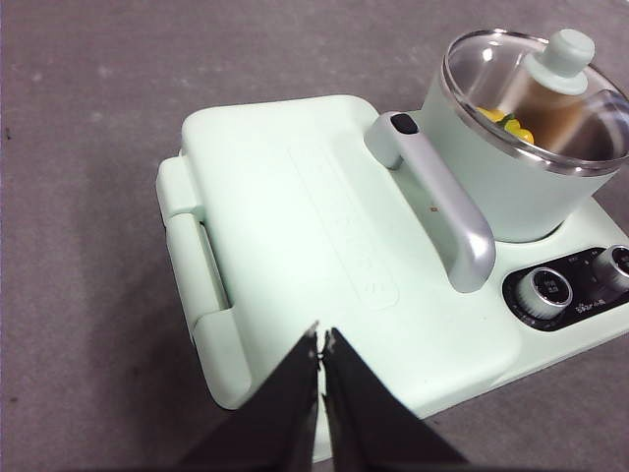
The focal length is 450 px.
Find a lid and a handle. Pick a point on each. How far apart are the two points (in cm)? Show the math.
Lid: pixel (580, 130), depth ≈ 36.3 cm
Handle: pixel (394, 138), depth ≈ 31.2 cm
Offset across the image ≈ 15.9 cm
Depth offset = 36.3 − 31.2 = 5.1 cm
Straight-line distance = √(offset across the image² + depth offset²) = √(15.9² + 5.1²) = 16.7 cm
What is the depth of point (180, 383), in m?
0.307
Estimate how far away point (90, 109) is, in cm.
44.1
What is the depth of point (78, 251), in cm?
35.0
